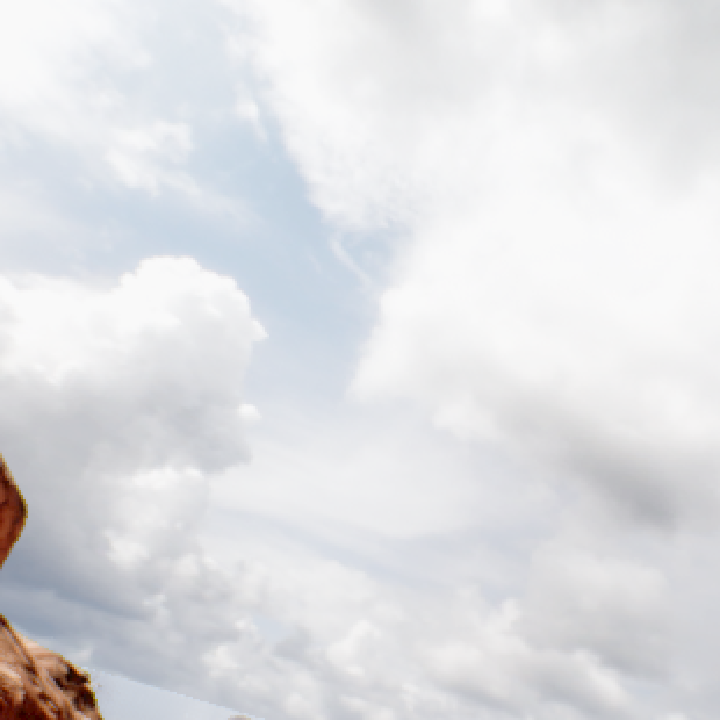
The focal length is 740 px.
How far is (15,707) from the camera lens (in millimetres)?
15135

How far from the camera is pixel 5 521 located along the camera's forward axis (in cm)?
3497

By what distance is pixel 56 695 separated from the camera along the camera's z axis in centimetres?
2050

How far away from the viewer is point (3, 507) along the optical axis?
114 feet
